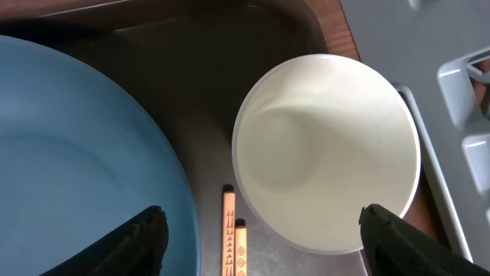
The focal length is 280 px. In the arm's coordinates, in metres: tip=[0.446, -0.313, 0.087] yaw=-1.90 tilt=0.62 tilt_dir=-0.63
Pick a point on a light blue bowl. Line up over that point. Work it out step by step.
Light blue bowl: pixel (83, 166)
Where the gripper would land: (256, 217)
Gap right in the image ≈ -0.088 m
Gap up in the image ≈ 0.014 m
Image right, in the arm's axes = (cos(yaw), sin(yaw)) = (cos(-1.90), sin(-1.90)) = (-0.323, -0.946)
Image up, in the arm's axes = (-sin(yaw), cos(yaw)) = (0.946, -0.323)
Move = gap right × image right + gap up × image up = -0.088 × (-0.323, -0.946) + 0.014 × (0.946, -0.323) = (0.042, 0.079) m
Target = tip + move = (0.446, -0.313) + (0.042, 0.079) = (0.488, -0.234) m
Length of the move = √(0.042² + 0.079²) = 0.089 m
Lined up before moving (within 0.02 m)? 0.089 ≥ 0.02, so no
